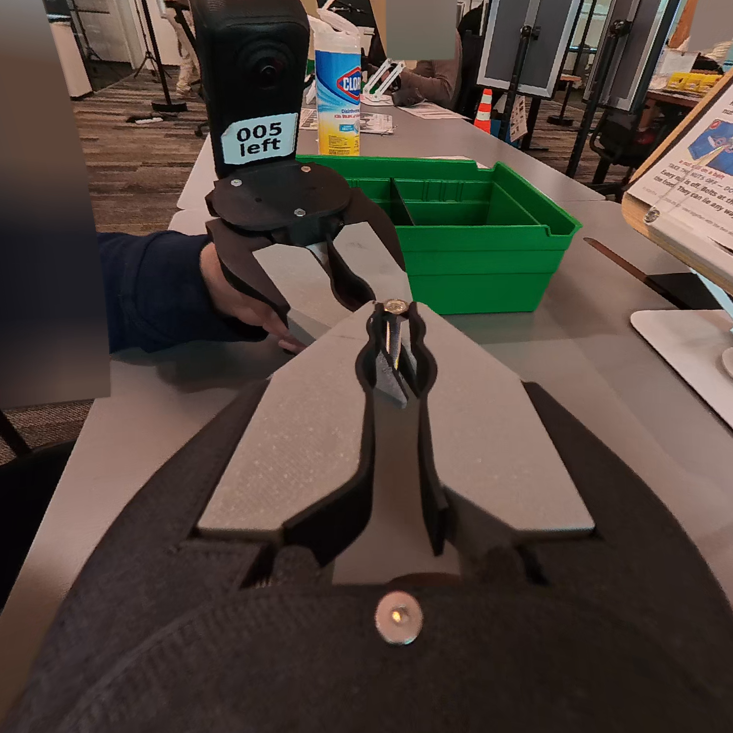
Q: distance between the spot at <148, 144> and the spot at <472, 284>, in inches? 166.5
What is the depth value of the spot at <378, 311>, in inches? 4.9
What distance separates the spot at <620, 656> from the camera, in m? 0.047
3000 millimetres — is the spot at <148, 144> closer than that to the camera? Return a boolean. False
